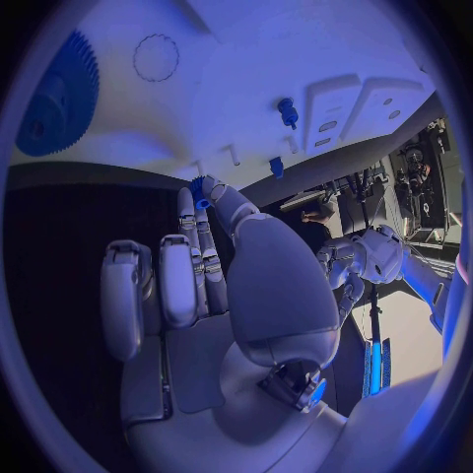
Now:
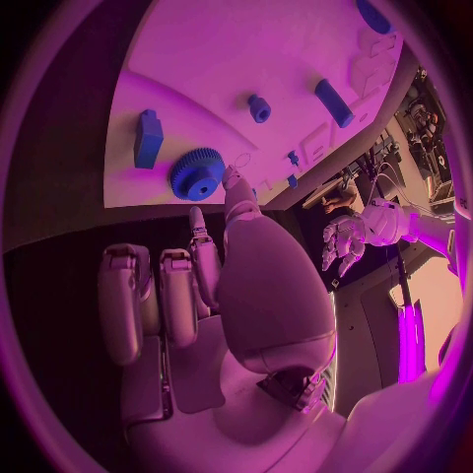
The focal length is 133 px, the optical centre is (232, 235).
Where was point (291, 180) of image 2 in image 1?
[274, 166]
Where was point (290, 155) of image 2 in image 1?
[284, 106]
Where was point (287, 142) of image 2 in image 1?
[285, 61]
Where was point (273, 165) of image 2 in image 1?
[248, 113]
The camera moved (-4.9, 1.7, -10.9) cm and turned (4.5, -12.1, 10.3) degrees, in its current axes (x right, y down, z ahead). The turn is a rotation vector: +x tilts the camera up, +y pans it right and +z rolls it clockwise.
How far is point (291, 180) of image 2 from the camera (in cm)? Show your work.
In image 1: (274, 166)
Lens distortion: too large to triangulate
Depth by eye ≈ 28.6 cm
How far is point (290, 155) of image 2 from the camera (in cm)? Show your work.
In image 1: (284, 106)
Lens distortion: too large to triangulate
Depth by eye ≈ 19.4 cm
